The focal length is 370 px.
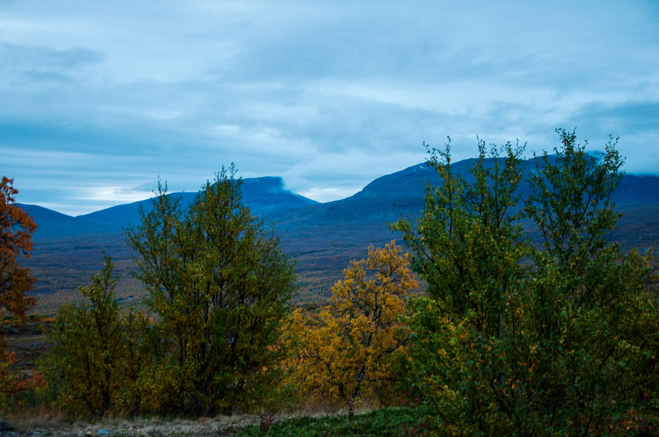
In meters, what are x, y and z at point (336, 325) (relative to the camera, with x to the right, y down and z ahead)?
(0.45, 6.96, 23.97)

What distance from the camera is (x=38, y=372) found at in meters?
20.7

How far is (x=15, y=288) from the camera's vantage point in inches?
736

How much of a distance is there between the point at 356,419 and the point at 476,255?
292 inches

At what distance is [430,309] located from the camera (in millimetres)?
11016

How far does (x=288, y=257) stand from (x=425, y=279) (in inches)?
302

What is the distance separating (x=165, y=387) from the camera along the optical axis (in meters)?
14.4

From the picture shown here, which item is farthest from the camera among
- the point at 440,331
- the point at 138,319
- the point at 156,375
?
the point at 138,319

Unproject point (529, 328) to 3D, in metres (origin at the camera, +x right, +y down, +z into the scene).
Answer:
(4.87, 2.69, 8.98)

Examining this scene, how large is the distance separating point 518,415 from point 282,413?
11579 mm

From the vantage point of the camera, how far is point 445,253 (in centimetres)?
1127

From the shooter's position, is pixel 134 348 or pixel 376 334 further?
pixel 376 334

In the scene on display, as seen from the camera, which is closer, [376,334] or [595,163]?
[595,163]

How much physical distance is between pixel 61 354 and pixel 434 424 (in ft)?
63.7

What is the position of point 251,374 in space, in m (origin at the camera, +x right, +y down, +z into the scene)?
(-4.10, 8.19, 19.36)

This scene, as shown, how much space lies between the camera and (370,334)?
79.4ft

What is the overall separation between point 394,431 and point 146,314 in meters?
11.7

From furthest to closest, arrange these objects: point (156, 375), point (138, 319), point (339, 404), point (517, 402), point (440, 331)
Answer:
1. point (339, 404)
2. point (138, 319)
3. point (156, 375)
4. point (440, 331)
5. point (517, 402)

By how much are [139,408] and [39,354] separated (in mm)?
41116

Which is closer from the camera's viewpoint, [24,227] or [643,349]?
[643,349]

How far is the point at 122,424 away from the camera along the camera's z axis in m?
12.1

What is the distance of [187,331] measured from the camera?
14.7 m

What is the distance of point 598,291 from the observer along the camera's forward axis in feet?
39.8
